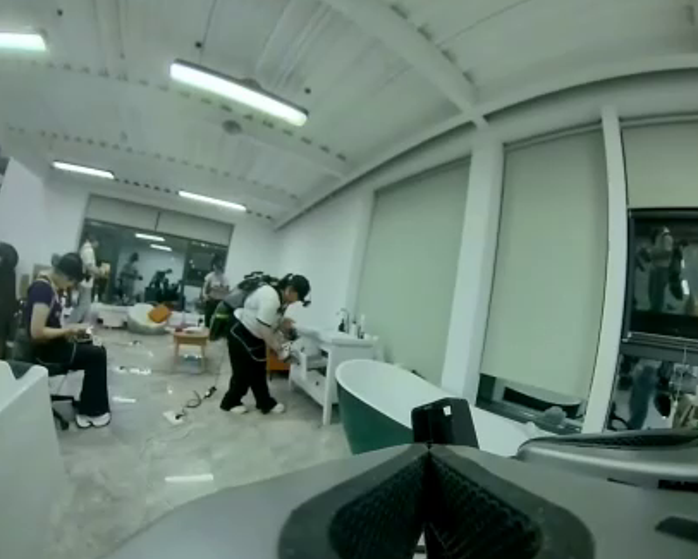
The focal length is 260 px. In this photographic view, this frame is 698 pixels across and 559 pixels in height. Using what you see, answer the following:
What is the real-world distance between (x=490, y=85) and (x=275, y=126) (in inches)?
87.79

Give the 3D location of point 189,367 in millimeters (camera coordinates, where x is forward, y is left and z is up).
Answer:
(3199, 2116, -1052)

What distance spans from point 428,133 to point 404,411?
7.817 feet

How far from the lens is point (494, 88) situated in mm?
1577

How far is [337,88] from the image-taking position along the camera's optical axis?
7.075 ft

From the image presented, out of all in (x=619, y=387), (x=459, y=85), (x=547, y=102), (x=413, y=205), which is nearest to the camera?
(x=619, y=387)

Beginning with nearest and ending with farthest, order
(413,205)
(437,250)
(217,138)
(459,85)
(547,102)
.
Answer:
1. (547,102)
2. (459,85)
3. (437,250)
4. (413,205)
5. (217,138)

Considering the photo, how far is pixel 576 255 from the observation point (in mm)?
1193

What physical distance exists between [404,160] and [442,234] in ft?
3.436

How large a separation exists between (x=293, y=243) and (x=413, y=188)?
3039 mm

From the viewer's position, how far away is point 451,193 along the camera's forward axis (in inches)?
87.45

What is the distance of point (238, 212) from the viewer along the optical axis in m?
5.057

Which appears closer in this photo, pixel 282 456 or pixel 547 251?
pixel 547 251

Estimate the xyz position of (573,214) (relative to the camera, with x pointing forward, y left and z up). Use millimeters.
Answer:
(1254, -1385, 482)

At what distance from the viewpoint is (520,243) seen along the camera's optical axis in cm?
155.1

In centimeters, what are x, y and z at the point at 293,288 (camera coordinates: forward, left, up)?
(221.2, 46.3, -6.6)

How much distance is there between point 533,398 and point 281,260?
4817mm

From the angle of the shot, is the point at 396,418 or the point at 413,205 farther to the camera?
the point at 413,205

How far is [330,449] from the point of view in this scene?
1685 millimetres

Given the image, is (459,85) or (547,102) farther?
(459,85)

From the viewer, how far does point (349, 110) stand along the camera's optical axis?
2426 mm

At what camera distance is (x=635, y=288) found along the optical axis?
88.7 cm

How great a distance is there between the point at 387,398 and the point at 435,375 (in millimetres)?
488
